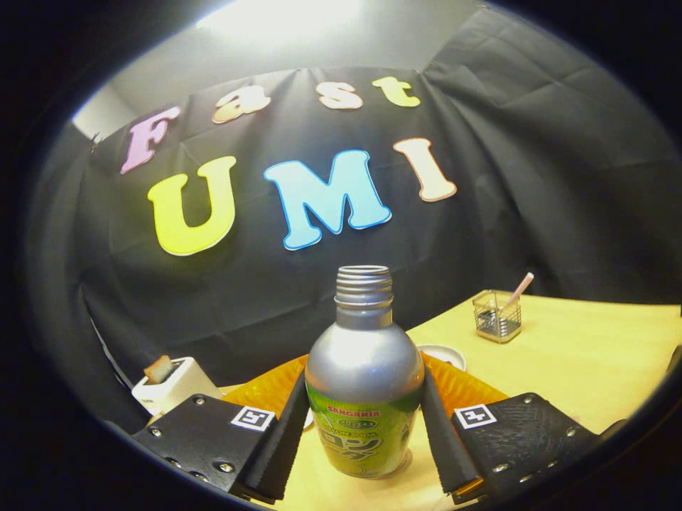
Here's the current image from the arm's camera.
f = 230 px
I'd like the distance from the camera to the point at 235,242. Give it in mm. 587 millimetres
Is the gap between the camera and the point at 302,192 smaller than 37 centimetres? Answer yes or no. No
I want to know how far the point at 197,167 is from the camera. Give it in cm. 58.2 centimetres
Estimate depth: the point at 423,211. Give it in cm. 70.7 centimetres
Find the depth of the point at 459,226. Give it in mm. 734 millimetres
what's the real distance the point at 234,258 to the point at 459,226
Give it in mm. 728 millimetres
